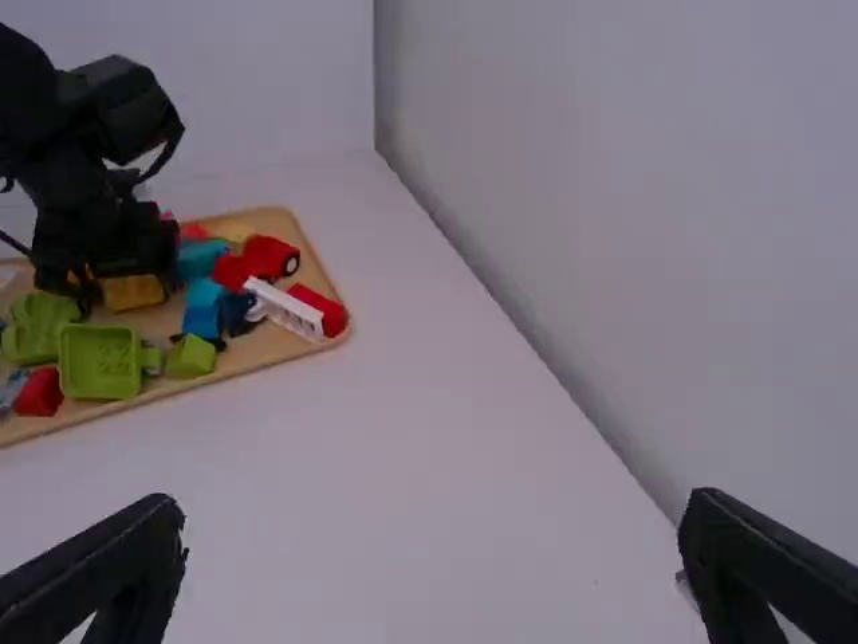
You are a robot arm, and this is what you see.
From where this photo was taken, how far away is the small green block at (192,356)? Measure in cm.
~48.7 cm
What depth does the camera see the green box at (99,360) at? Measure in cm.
~47.1 cm
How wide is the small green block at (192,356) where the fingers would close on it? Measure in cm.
~4.4 cm
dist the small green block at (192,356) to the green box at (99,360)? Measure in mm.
~79 mm
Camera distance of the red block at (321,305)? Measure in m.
~0.537 m
